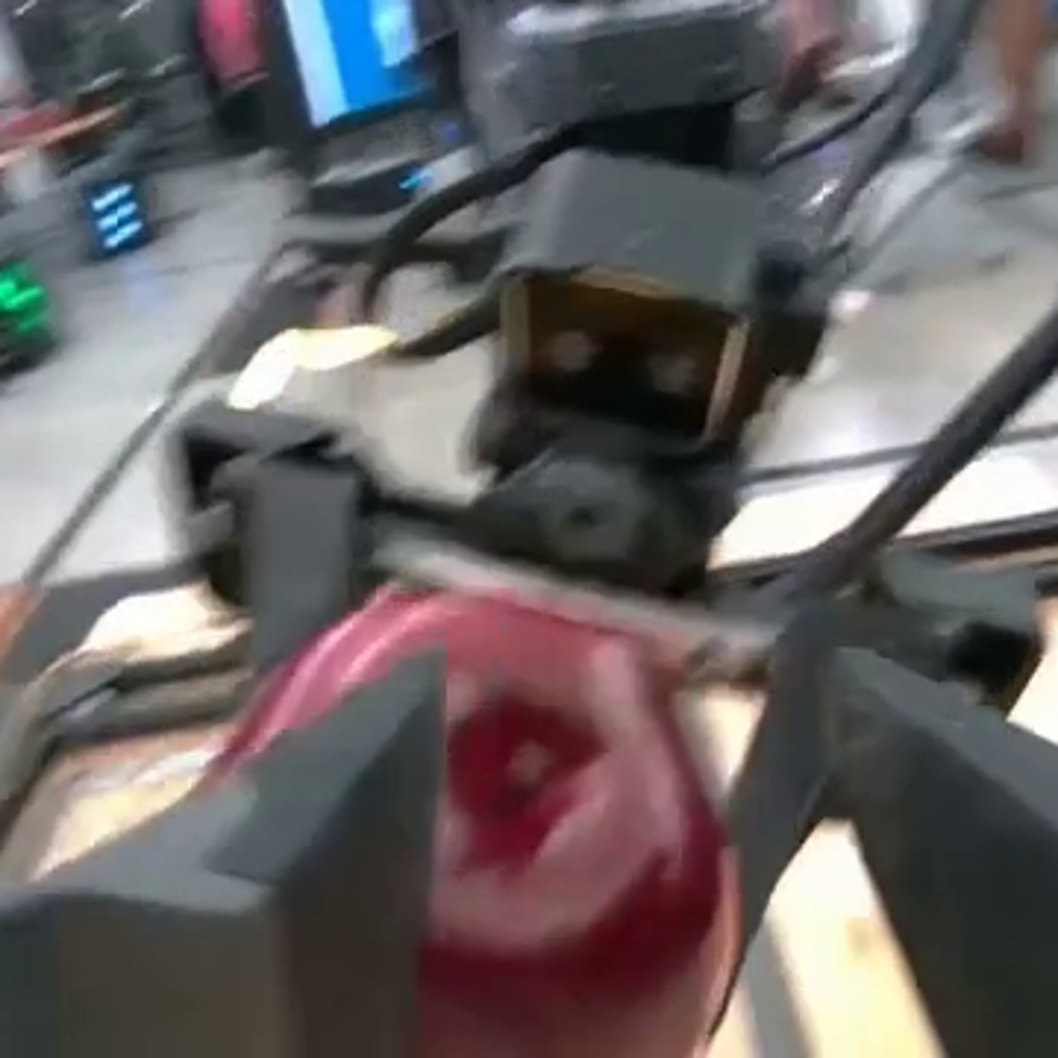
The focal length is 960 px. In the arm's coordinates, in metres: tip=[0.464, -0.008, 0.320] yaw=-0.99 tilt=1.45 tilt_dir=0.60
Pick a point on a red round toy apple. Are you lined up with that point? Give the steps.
Red round toy apple: at (583, 912)
Where the gripper would land, going straight down: (652, 816)
Offset right in the image ≈ -0.009 m
Offset up in the image ≈ -0.008 m
Image right, in the arm's axes = (cos(yaw), sin(yaw)) = (cos(-0.99), sin(-0.99)) = (0.549, -0.836)
Image up, in the arm's axes = (-sin(yaw), cos(yaw)) = (0.836, 0.549)
Move = offset right * image right + offset up * image up = -0.009 * (0.549, -0.836) + (-0.008) * (0.836, 0.549) = (-0.012, 0.003) m
Target = tip + move = (0.464, -0.008) + (-0.012, 0.003) = (0.452, -0.005) m
Length of the move = sqrt((-0.012)^2 + 0.003^2) = 0.012 m
Lined up (within 0.02 m)? 0.012 < 0.02, so yes
